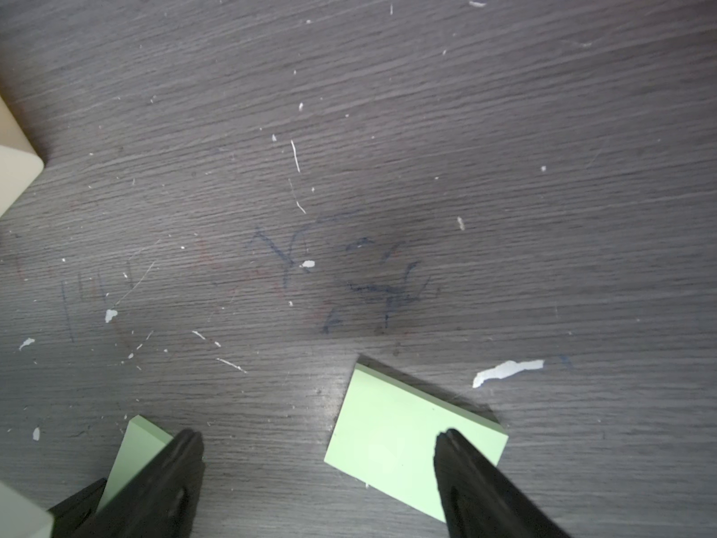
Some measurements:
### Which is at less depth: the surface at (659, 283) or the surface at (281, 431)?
the surface at (659, 283)

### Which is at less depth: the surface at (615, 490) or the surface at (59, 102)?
the surface at (615, 490)

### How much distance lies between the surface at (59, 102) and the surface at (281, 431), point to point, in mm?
246 mm

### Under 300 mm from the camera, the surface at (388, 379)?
yes

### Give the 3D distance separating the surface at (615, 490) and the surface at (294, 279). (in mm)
181 mm

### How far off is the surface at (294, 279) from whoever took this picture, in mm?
166 mm

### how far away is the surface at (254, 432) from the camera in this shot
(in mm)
174 mm

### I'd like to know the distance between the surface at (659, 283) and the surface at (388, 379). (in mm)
127 mm

